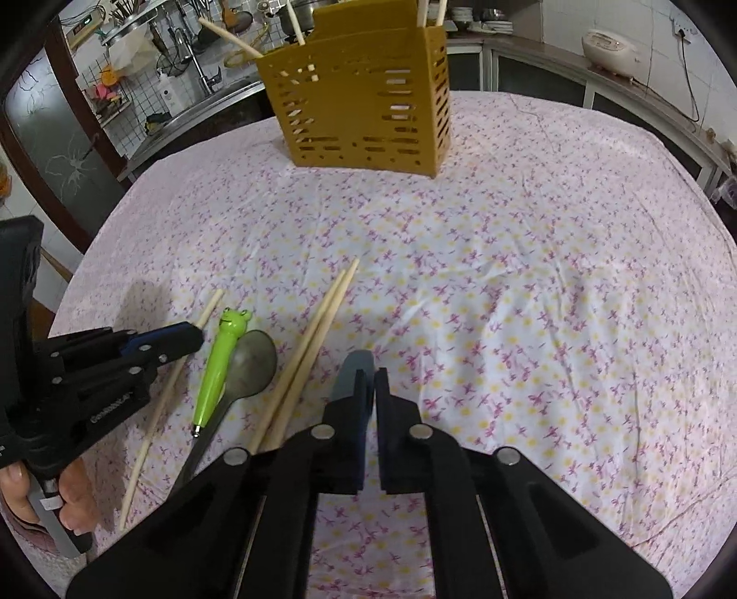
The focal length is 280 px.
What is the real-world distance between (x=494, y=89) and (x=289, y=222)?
131.3 cm

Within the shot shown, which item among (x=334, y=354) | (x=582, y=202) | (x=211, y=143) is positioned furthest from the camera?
(x=211, y=143)

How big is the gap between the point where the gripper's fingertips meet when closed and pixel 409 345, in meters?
0.032

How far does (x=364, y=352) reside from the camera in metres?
0.136

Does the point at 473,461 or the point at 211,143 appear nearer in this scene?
the point at 473,461

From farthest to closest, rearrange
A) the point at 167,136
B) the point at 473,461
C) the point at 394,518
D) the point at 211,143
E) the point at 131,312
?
the point at 167,136, the point at 211,143, the point at 131,312, the point at 394,518, the point at 473,461

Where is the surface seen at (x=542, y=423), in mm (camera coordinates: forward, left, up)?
(113, -86, -60)

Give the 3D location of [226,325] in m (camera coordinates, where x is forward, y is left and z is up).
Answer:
(0.163, 0.090, -0.014)

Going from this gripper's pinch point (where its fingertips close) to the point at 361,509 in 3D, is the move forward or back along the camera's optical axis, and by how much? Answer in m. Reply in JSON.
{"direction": "back", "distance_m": 0.020}

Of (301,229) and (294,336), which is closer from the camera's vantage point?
(294,336)

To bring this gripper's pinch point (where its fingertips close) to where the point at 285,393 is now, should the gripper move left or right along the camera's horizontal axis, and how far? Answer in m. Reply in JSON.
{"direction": "left", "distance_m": 0.047}

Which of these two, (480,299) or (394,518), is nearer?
(394,518)

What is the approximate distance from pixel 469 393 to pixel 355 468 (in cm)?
8.2

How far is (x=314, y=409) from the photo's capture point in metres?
0.140

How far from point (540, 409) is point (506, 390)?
0.84 inches

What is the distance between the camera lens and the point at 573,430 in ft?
0.347

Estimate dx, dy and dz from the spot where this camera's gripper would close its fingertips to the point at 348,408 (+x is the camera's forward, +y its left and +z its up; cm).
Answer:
(-3.8, 0.8, 0.1)

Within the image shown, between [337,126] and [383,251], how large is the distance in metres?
0.127

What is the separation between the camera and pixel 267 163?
281 mm

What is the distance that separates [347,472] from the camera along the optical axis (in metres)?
0.066

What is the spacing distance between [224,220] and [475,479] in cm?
27.7

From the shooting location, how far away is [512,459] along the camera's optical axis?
0.062m

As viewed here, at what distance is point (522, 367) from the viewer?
5.12 inches

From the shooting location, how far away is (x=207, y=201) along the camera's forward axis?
10.51 inches

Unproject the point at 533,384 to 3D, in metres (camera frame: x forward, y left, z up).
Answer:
(0.124, -0.084, -0.042)

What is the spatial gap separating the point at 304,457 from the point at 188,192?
0.364 m

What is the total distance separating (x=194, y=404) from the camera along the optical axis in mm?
151
